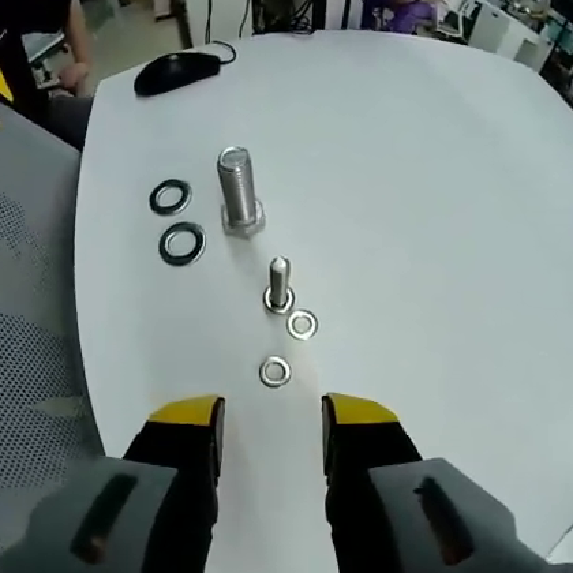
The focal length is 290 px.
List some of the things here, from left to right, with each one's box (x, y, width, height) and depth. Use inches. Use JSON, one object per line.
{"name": "black computer mouse", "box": [134, 52, 87, 45], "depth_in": 10.7}
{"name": "black rubber washer", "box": [158, 222, 47, 44], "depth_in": 8.1}
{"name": "large silver bolt", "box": [217, 146, 48, 91], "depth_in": 7.3}
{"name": "large silver bolt", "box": [265, 256, 30, 58], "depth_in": 6.2}
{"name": "small silver washer", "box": [286, 310, 32, 31], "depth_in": 6.8}

